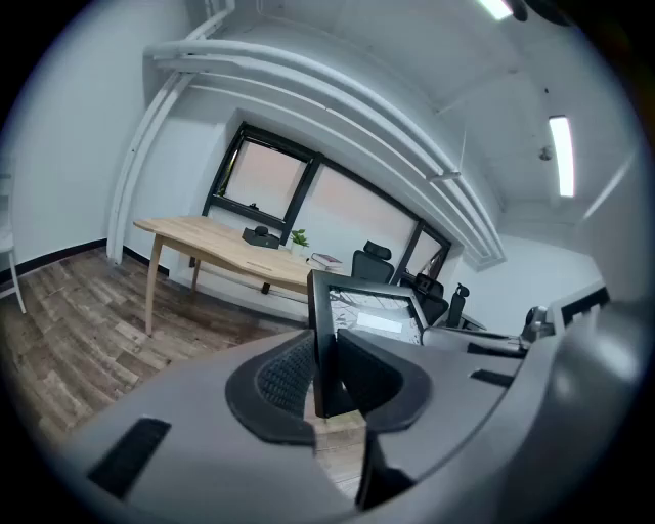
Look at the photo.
What is the direct line distance between point (451, 244) and the table at (220, 245)?
(a) 21.1 ft
(b) 10.6 ft
-> (b)
Roughly how far is point (276, 252) from point (353, 348) in the actual scene?
(a) 6.8 ft
(b) 3.4 ft
-> (b)
hey which is further back, point (353, 348) or the table at (220, 245)
(a) point (353, 348)
(b) the table at (220, 245)
-> (b)
What's the depth to point (451, 244)?
(a) 7.6 ft
(b) 14.9 ft
-> (a)
